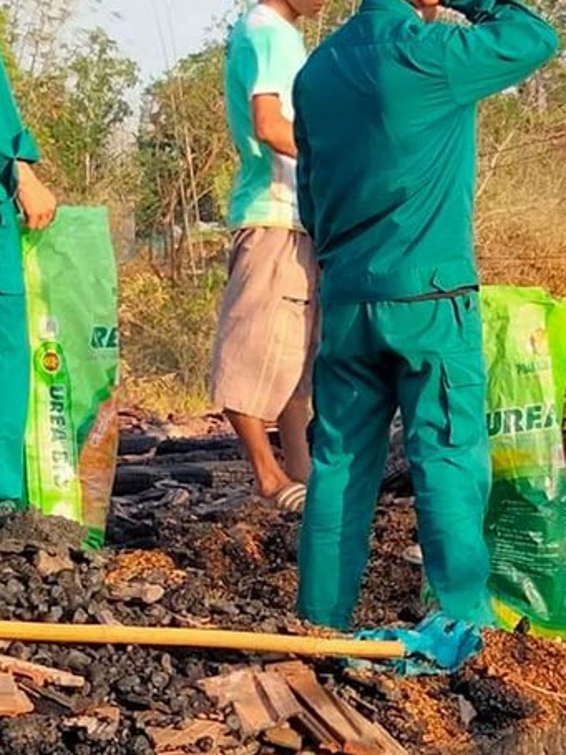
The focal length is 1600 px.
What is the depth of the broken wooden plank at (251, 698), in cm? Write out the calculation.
Edges: (201, 689), (287, 689)
True size ≈ 18.4 cm
Size in pixels = 287 − 201 = 86 px
Depth = focal length × true size / size in pixels = 1600 × 18.4 / 86 = 342.3 cm
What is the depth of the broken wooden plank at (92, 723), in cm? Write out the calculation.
Edges: (64, 727), (121, 715)
True size ≈ 11.9 cm
Size in pixels = √((121 − 64)² + (727 − 715)²) = 58 px
Depth = focal length × true size / size in pixels = 1600 × 11.9 / 58 = 328.3 cm
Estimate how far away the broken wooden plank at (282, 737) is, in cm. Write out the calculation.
Edges: (263, 732), (302, 747)
True size ≈ 8.7 cm
Size in pixels = √((302 − 263)² + (747 − 732)²) = 42 px
Depth = focal length × true size / size in pixels = 1600 × 8.7 / 42 = 331.4 cm
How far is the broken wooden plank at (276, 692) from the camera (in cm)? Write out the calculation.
Edges: (265, 669), (286, 720)
True size ≈ 11.8 cm
Size in pixels = √((286 − 265)² + (720 − 669)²) = 55 px
Depth = focal length × true size / size in pixels = 1600 × 11.8 / 55 = 343.3 cm
